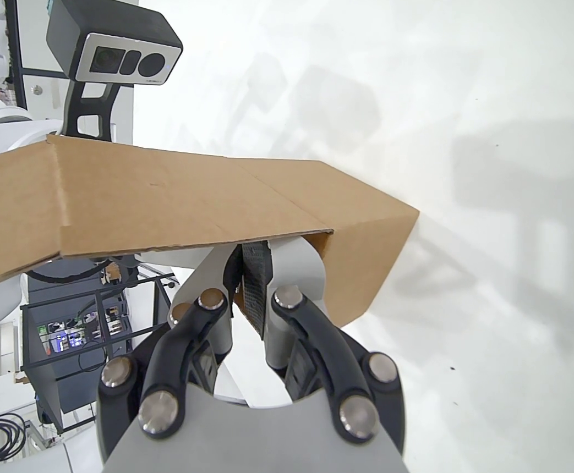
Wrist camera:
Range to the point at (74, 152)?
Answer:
3.5 in
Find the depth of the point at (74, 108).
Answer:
6.5 in
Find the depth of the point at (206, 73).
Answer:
11.5 in
